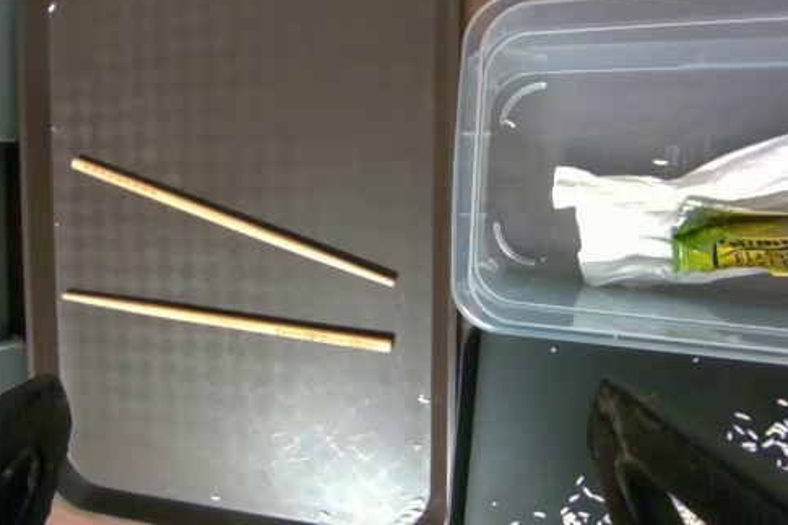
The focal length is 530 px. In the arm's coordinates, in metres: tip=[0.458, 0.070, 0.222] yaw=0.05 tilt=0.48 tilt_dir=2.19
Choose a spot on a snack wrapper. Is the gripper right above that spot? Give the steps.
Snack wrapper: at (733, 225)
Where the gripper would land: (425, 280)
Offset right in the image ≈ 0.144 m
Offset up in the image ≈ 0.034 m
Image right, in the arm's axes = (cos(yaw), sin(yaw)) = (cos(0.05), sin(0.05)) = (0.999, 0.050)
Image up, in the arm's axes = (-sin(yaw), cos(yaw)) = (-0.050, 0.999)
Move = offset right × image right + offset up × image up = 0.144 × (0.999, 0.050) + 0.034 × (-0.050, 0.999) = (0.142, 0.041) m
New position = tip + move = (0.458, 0.070) + (0.142, 0.041) = (0.600, 0.111) m
Length of the move = √(0.142² + 0.041²) = 0.148 m
Lined up (within 0.02 m)? 0.148 ≥ 0.02, so no
